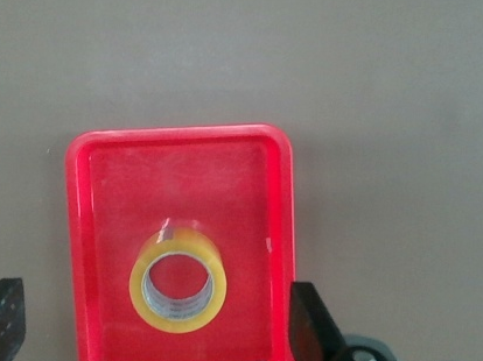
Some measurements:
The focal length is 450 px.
**Question:** in the picture, is the yellow tape down or up relative to the red tray near (219,179)?
**Answer:** Down

**Question:** Is the yellow tape slimmer than 11 inches? Return a boolean.
**Answer:** True

**Question:** Which lateral direction should the yellow tape be displaced in so that it is horizontally centred in the frame, the camera remaining stationary?
**Answer:** Right

